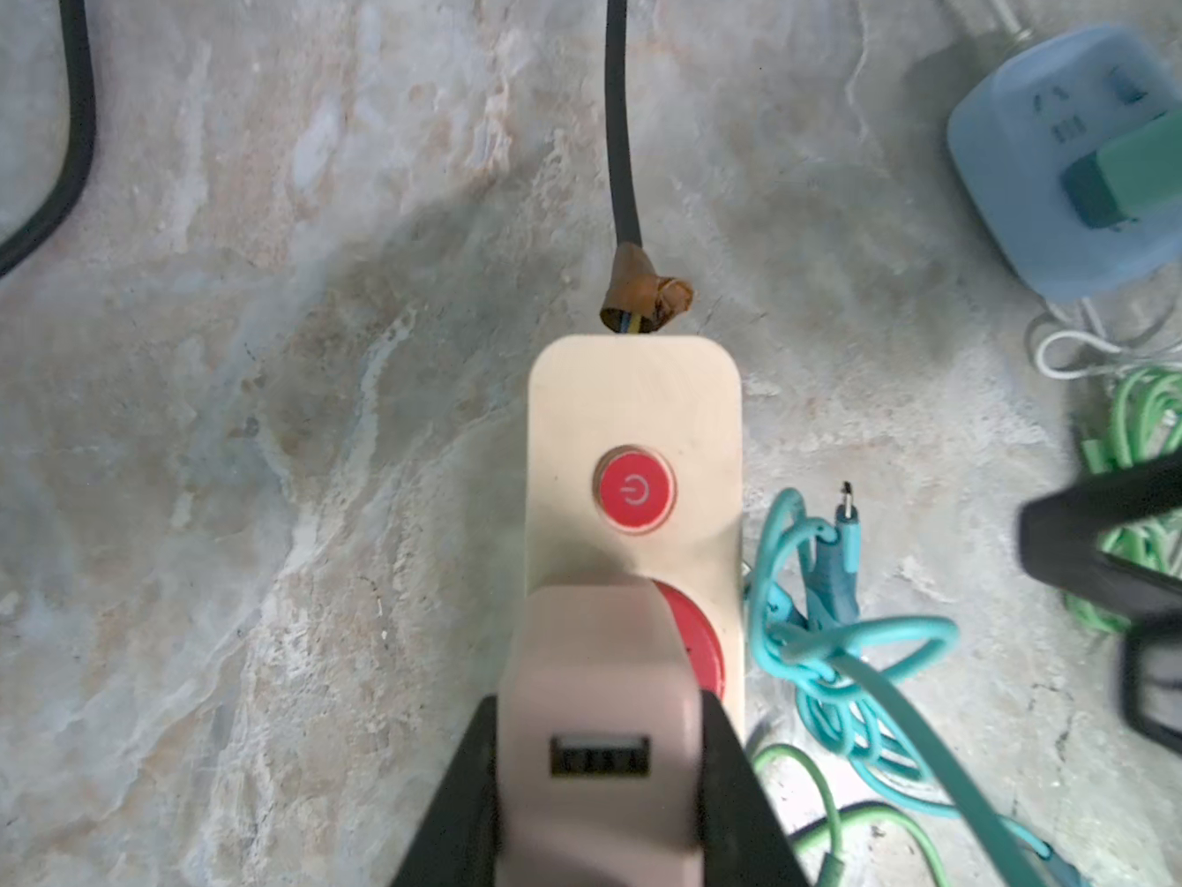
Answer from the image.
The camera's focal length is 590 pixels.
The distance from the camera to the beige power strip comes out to 12.6 cm.
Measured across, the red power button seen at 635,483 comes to 1.6 cm.
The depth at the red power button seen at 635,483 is 12.4 cm.
